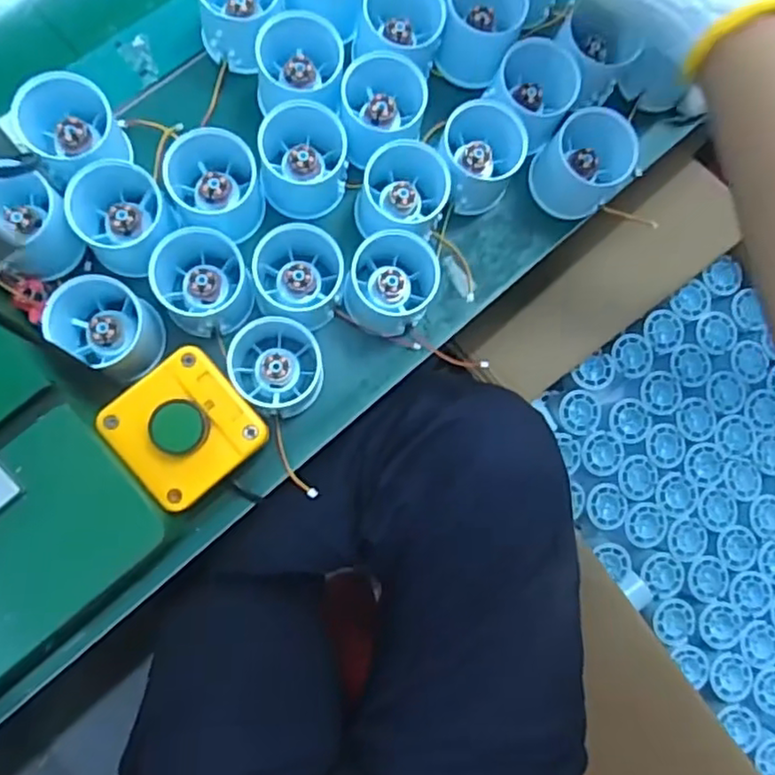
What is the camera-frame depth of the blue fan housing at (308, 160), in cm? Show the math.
Edge pixels: (301, 100), (301, 221)
Actual size parallel to the image plane ≈ 7.5 cm
Apparent size = 221 − 100 = 121 px
Focal length ≈ 650 px
Distance from the camera = focal length × actual size / apparent size = 650 × 7.5 / 121 = 40.3 cm
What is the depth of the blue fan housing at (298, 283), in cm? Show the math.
Edge pixels: (309, 223), (309, 329)
Actual size parallel to the image plane ≈ 6.5 cm
Apparent size = 329 − 223 = 106 px
Distance from the camera = focal length × actual size / apparent size = 650 × 6.5 / 106 = 39.9 cm
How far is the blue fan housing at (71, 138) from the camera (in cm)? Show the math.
Edge pixels: (17, 91), (133, 161)
Actual size parallel to the image plane ≈ 8.0 cm
Apparent size = √((133 − 17)² + (161 − 91)²) = 135 px
Distance from the camera = focal length × actual size / apparent size = 650 × 8.0 / 135 = 38.5 cm
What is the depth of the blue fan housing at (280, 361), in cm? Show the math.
Edge pixels: (283, 317), (283, 419)
Actual size parallel to the image plane ≈ 6.1 cm
Apparent size = 419 − 317 = 102 px
Distance from the camera = focal length × actual size / apparent size = 650 × 6.1 / 102 = 38.9 cm
